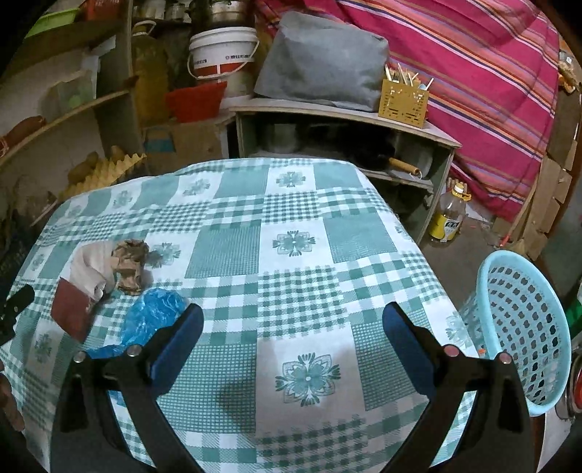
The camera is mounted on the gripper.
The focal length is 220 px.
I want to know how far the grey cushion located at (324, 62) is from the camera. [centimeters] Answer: It's roughly 56 centimeters from the lens.
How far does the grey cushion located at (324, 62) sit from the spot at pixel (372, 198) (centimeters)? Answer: Just about 57 centimeters.
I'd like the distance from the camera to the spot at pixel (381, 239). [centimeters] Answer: The camera is 26 centimeters from the spot at pixel (381, 239).
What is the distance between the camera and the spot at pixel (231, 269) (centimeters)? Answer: Somewhere near 23 centimeters.
